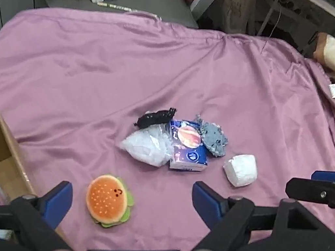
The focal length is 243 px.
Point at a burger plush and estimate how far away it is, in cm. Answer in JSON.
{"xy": [108, 201], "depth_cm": 26.8}
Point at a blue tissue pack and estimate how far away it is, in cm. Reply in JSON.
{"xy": [187, 150], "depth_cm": 33.0}
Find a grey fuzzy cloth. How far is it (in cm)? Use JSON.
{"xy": [214, 137], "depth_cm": 35.3}
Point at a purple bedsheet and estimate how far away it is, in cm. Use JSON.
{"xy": [123, 67], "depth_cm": 44.3}
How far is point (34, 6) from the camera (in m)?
1.042
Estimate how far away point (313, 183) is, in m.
0.154
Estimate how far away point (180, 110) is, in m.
0.405
